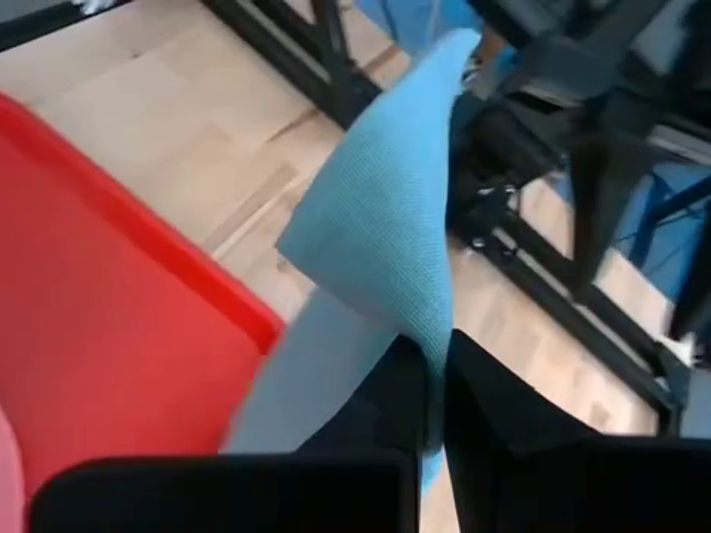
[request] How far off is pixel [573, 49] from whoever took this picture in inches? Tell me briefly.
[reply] Pixel [573, 49] is at a depth of 6.9 in.
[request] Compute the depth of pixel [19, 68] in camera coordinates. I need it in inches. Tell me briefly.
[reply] Pixel [19, 68] has a depth from the camera of 15.4 in.
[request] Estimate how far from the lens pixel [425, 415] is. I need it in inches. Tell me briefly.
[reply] The camera is separated from pixel [425, 415] by 3.1 in.
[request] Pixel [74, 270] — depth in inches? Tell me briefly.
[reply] Pixel [74, 270] sits 13.5 in from the camera.
